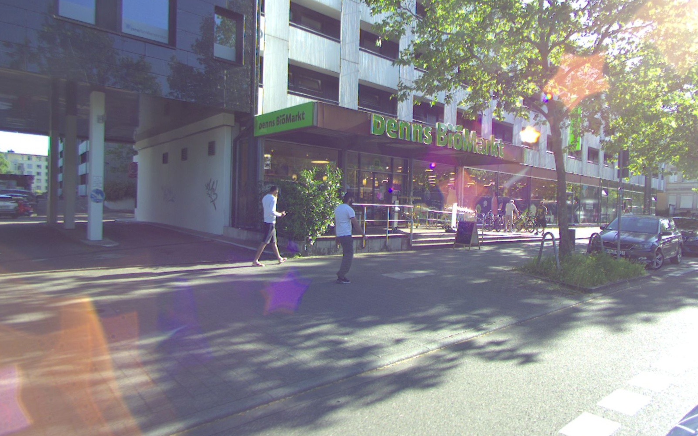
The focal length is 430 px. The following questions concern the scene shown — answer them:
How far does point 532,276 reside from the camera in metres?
9.45

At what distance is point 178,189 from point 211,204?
3.56 m

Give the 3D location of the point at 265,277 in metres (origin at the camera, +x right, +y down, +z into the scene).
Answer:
(-1.58, 1.07, 8.15)

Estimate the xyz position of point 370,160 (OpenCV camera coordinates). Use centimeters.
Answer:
(95, -244, 1887)

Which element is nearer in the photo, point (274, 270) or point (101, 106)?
point (274, 270)

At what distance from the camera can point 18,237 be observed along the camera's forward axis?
44.5 feet

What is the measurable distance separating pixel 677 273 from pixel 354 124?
937cm

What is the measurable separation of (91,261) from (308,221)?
5.05 metres

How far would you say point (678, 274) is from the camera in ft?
35.5

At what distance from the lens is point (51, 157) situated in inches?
765

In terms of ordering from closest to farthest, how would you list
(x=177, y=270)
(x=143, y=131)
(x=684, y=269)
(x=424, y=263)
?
(x=177, y=270), (x=424, y=263), (x=684, y=269), (x=143, y=131)

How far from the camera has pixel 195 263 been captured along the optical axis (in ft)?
30.9

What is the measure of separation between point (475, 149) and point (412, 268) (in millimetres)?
8782

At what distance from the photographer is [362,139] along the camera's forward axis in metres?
16.9

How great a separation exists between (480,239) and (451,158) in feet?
14.7

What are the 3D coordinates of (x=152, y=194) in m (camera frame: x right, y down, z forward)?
(-9.63, -1.10, 21.03)

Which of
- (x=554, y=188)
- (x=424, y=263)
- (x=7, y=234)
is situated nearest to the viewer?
(x=424, y=263)

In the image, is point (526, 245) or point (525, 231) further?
point (525, 231)

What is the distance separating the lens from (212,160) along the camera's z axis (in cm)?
1576

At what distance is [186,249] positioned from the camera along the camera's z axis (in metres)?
11.6

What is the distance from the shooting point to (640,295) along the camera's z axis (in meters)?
8.07

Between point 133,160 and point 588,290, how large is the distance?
80.5ft

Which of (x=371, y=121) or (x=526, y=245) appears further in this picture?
(x=526, y=245)
